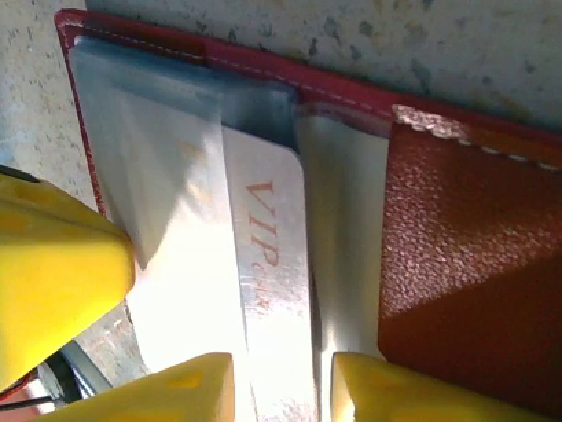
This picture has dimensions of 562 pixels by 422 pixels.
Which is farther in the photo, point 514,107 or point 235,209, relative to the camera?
point 235,209

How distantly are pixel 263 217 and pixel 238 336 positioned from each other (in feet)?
0.11

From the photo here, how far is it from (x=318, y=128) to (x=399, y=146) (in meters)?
0.01

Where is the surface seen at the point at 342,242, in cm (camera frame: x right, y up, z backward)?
(1.0, -0.5, -8.4)

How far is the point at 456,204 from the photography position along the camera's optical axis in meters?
0.07

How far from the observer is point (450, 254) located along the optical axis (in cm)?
6.9

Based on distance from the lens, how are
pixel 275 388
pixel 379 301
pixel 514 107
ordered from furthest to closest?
pixel 275 388, pixel 379 301, pixel 514 107

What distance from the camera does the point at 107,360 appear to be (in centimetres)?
26.7

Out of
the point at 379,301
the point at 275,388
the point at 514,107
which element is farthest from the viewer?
the point at 275,388

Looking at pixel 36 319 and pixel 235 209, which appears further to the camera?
pixel 36 319

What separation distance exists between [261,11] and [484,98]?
0.04m

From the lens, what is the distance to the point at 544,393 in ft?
0.22

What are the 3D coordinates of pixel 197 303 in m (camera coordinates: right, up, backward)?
(-0.019, -0.020, -0.120)

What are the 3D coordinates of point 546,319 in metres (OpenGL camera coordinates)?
(0.031, -0.012, -0.063)

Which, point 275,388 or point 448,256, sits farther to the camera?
point 275,388

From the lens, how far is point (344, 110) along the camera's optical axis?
2.92 inches

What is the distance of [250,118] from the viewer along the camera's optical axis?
0.08m

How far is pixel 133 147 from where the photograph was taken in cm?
11.1

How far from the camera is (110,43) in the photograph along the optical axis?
0.12m

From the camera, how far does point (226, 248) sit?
10.0 centimetres

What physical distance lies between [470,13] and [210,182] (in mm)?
53

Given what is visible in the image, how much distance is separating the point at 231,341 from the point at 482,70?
77 millimetres

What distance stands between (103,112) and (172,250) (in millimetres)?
34
